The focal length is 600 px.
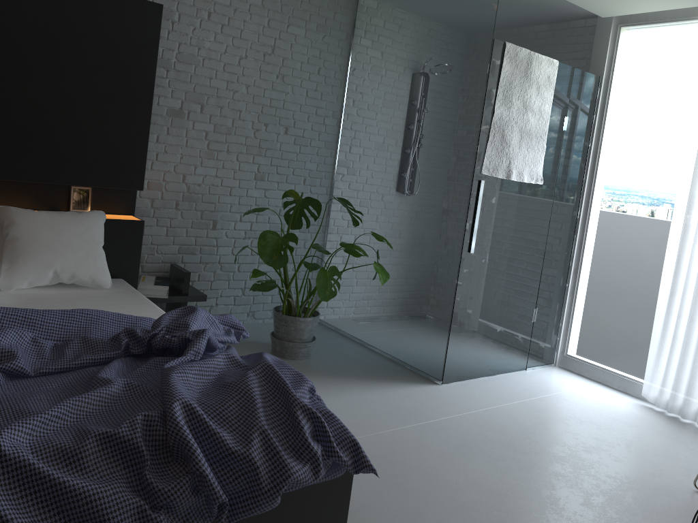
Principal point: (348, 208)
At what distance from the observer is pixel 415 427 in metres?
3.02

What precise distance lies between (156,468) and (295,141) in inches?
126

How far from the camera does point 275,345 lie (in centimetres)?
379

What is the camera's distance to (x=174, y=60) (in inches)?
151

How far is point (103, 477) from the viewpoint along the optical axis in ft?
4.45

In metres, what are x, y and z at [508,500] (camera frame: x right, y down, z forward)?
(0.65, 1.19, 2.45)

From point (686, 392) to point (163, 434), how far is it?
333cm

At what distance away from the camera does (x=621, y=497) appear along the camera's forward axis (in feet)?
8.50

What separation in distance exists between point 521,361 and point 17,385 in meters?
3.27

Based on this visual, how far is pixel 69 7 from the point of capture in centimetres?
325

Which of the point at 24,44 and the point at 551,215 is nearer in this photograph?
the point at 24,44

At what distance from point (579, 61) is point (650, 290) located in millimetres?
1731

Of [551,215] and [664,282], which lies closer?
[664,282]

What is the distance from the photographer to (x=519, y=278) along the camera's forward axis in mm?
4000

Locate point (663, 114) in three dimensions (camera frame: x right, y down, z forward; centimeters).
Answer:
(207, -61, 396)

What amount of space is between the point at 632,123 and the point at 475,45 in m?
1.34

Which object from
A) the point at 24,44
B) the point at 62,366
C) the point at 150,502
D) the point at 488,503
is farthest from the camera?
the point at 24,44

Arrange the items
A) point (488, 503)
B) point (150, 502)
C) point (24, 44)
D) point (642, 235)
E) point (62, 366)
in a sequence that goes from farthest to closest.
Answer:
1. point (642, 235)
2. point (24, 44)
3. point (488, 503)
4. point (62, 366)
5. point (150, 502)

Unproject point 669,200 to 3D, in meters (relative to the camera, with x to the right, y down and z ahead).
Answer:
(2.07, -0.05, 3.89)

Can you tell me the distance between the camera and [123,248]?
349 cm

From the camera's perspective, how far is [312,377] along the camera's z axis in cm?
351

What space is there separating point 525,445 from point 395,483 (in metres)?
0.86

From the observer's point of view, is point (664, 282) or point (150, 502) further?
point (664, 282)
